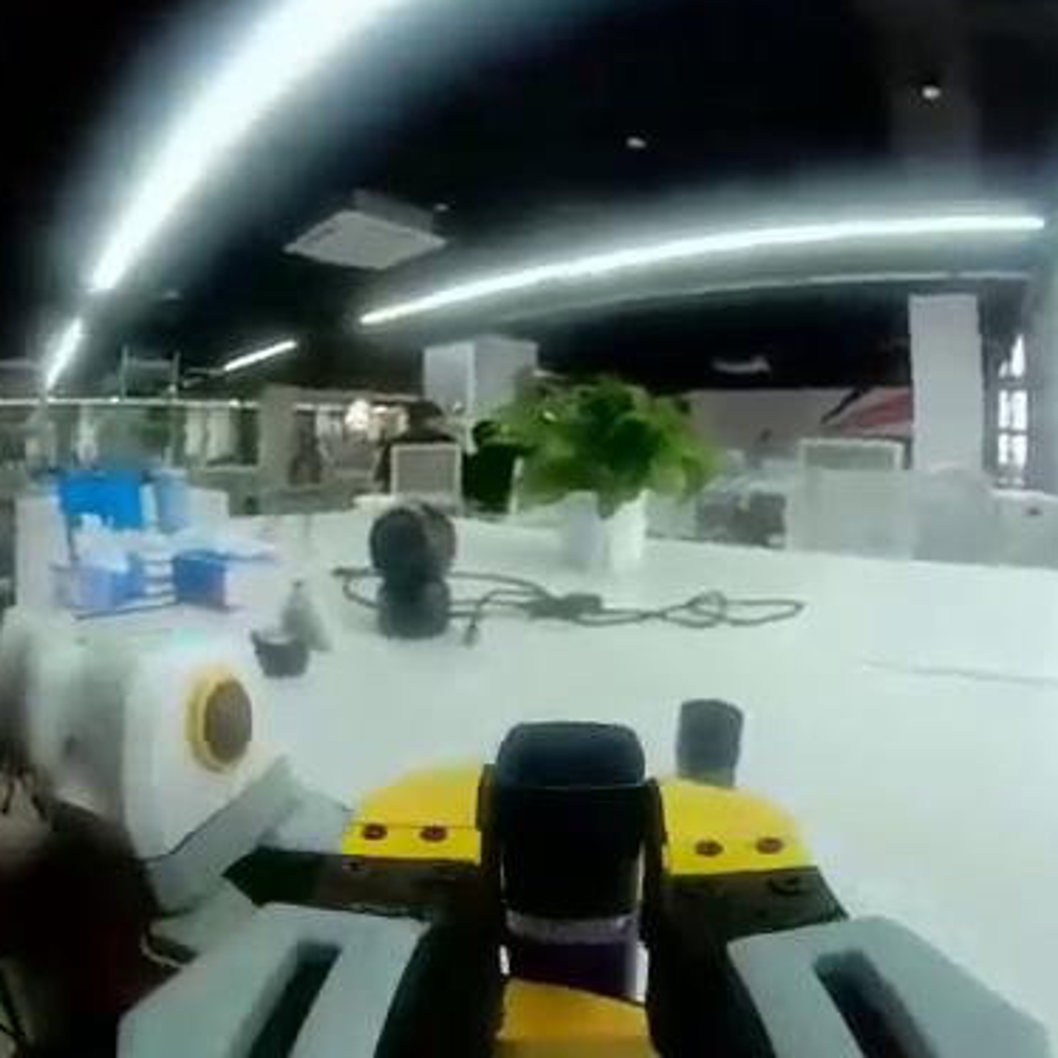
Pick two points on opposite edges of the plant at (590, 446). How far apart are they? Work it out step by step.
Physical size ≈ 27.3 cm
Opposite edges: (521, 463), (692, 422)
Apparent size = √((692 − 521)² + (463 − 422)²) = 176 px
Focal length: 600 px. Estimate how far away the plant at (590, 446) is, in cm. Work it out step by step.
Depth = focal length × physical size / apparent size = 600 × 27.3 / 176 = 93.1 cm
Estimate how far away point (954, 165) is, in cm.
249.3
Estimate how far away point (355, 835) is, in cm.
7.3
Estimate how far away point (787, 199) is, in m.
3.177
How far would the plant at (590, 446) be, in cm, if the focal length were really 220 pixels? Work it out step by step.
Depth = focal length × physical size / apparent size = 220 × 27.3 / 176 = 34.1 cm
